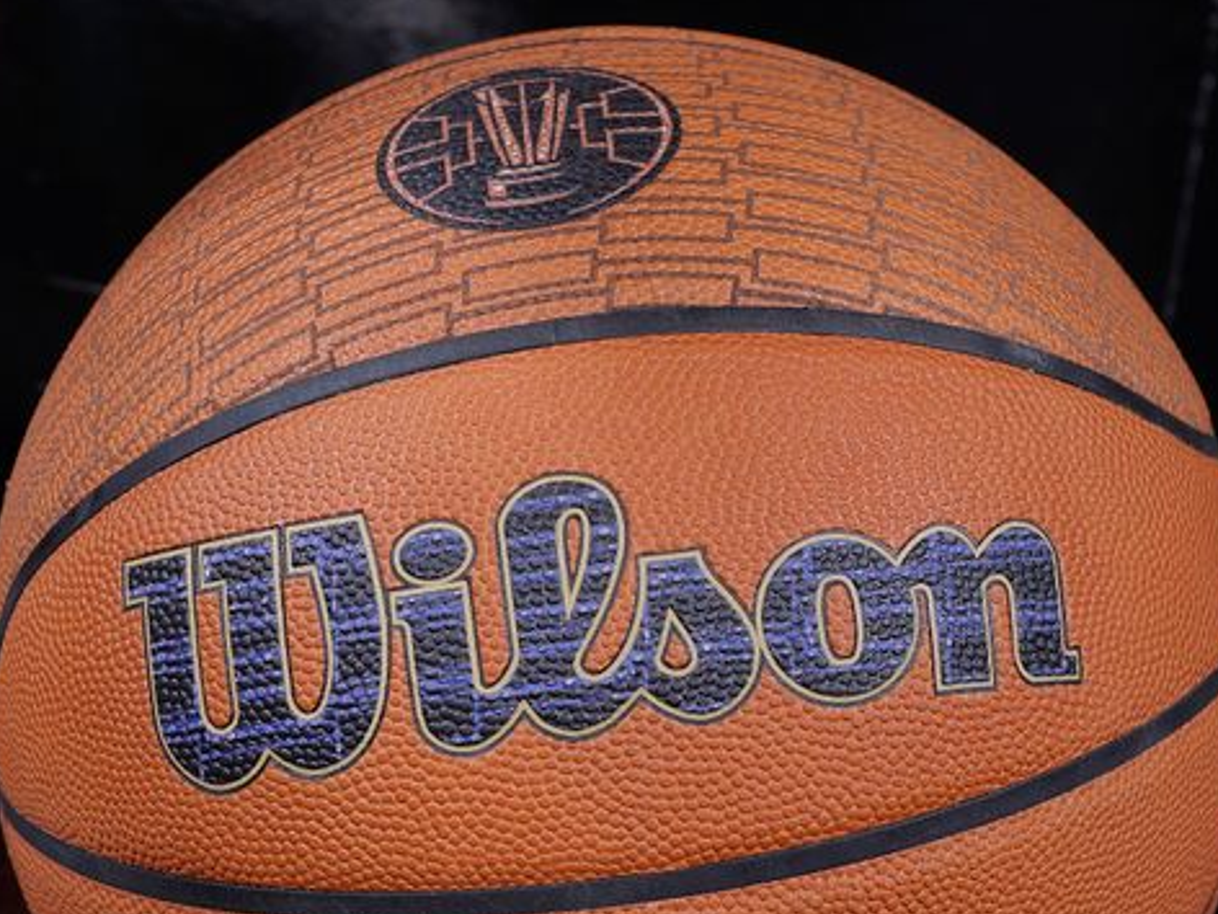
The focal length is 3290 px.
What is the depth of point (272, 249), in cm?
64.8
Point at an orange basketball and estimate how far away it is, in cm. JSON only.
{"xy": [625, 670], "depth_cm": 60.0}
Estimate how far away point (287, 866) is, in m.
0.618
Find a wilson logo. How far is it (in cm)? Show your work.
Position in the image: (563, 631)
Edge pixels: (145, 646), (1059, 600)
Apparent span = √((1059 − 145)² + (646 − 600)²) = 915 px
Actual span ≈ 16.8 cm
Distance from the camera = focal length × actual span ÷ apparent span = 3290 × 16.8 ÷ 915 = 60.4 cm
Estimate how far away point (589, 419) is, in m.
0.609
